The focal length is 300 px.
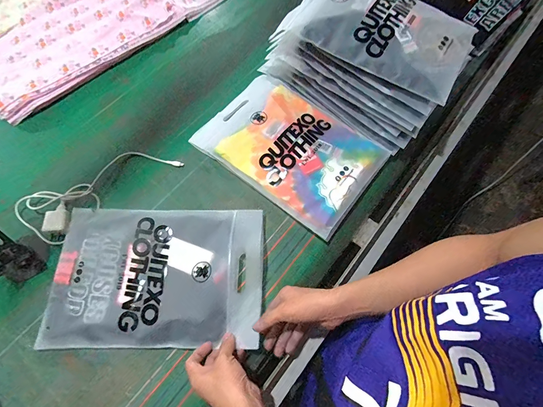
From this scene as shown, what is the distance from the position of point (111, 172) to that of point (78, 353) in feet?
1.101

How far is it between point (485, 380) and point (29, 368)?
0.627 m

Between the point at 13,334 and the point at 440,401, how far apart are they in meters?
0.637

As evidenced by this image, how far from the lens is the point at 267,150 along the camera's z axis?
2.003 ft

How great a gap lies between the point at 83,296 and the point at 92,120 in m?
0.390

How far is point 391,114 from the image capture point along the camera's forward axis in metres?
0.571

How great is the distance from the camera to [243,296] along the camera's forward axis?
0.515 m

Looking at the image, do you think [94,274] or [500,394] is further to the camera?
[94,274]

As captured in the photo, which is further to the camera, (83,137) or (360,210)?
(83,137)

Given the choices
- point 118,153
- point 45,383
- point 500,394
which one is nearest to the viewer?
point 500,394

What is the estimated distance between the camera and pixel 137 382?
483 millimetres

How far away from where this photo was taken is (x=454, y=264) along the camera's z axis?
0.397 m

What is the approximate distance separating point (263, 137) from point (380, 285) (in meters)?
0.363

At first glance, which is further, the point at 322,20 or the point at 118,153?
the point at 118,153

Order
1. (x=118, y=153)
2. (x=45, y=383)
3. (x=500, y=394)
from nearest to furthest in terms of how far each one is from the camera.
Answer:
1. (x=500, y=394)
2. (x=45, y=383)
3. (x=118, y=153)

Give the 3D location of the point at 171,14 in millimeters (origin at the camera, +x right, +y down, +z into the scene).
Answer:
(-258, -486, 768)

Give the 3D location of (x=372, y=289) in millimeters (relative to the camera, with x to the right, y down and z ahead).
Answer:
(145, 123, 429)

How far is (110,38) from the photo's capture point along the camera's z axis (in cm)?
72.4

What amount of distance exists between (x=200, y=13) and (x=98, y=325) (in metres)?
0.784

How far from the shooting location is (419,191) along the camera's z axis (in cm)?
63.7

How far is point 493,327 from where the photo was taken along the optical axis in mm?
234

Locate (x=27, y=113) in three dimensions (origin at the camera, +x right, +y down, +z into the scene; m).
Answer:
(-0.540, -0.200, 0.662)

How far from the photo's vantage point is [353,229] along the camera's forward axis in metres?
0.592
